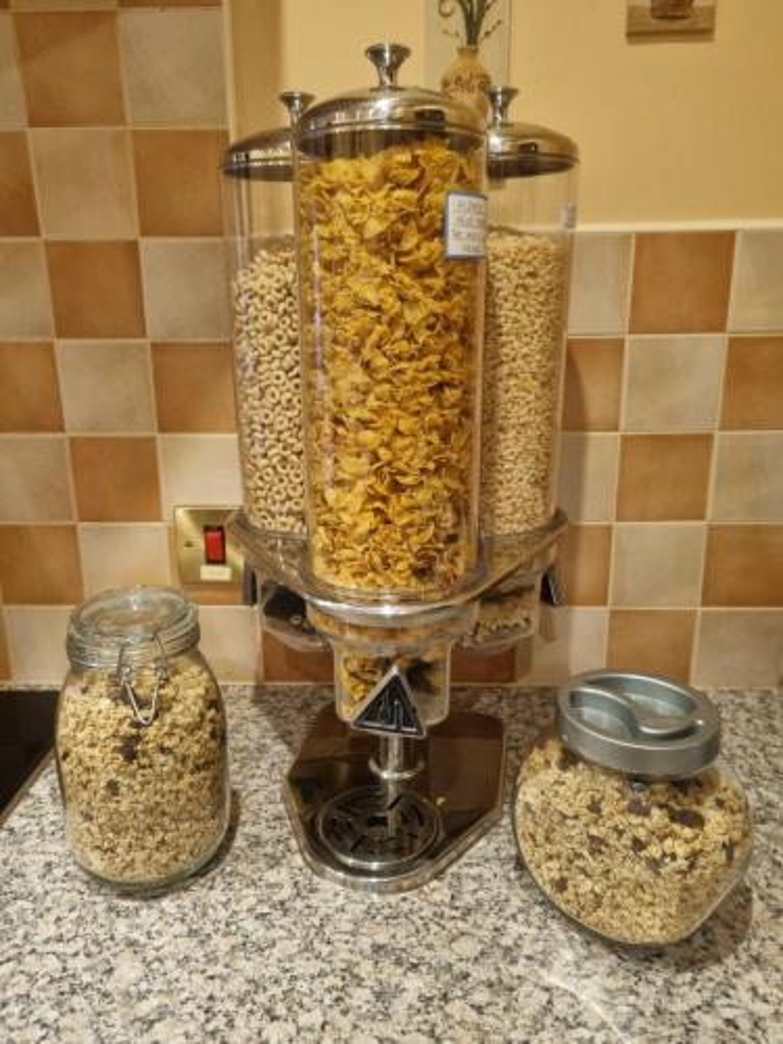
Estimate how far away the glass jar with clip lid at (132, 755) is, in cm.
60.7
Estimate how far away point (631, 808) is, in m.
0.541
